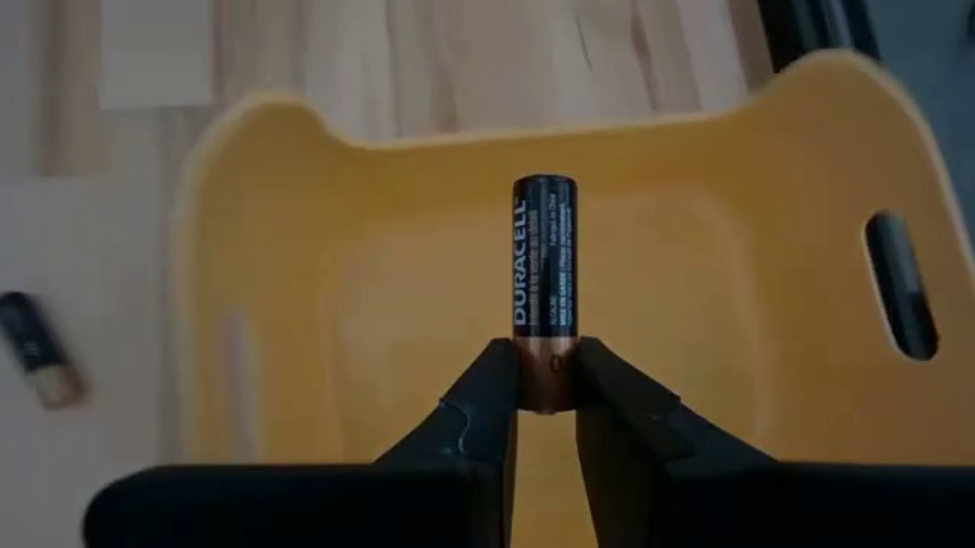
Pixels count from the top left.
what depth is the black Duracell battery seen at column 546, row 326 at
10 cm
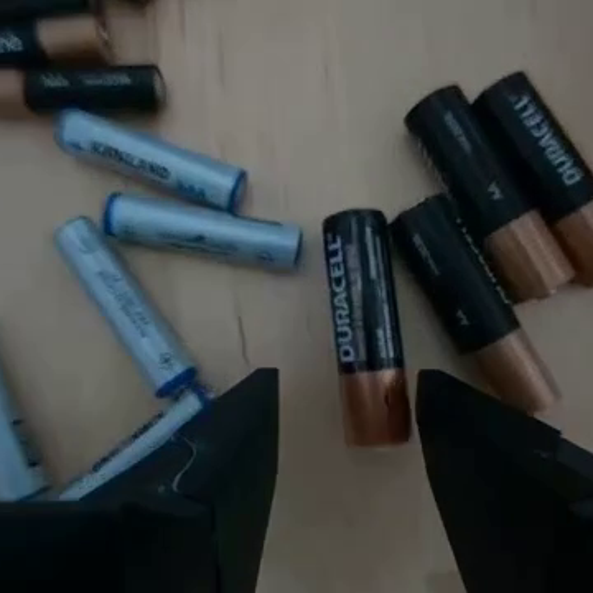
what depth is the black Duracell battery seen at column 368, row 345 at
11 cm
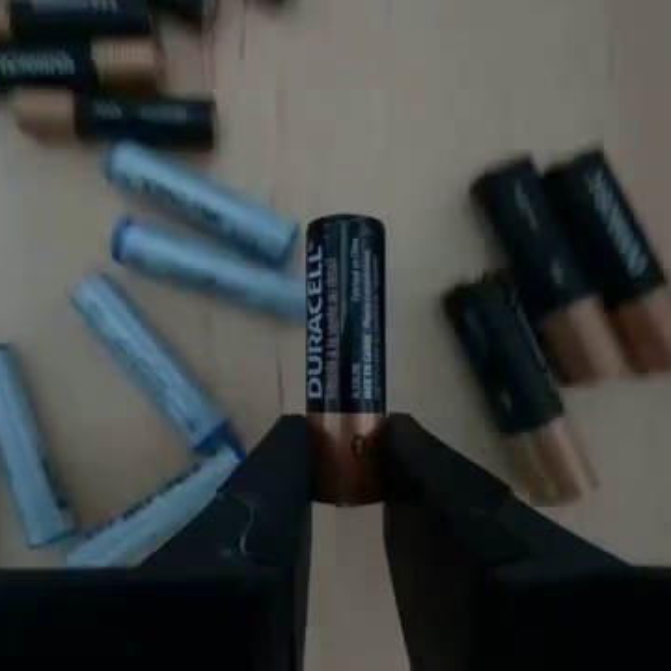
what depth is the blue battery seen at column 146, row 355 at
13 cm
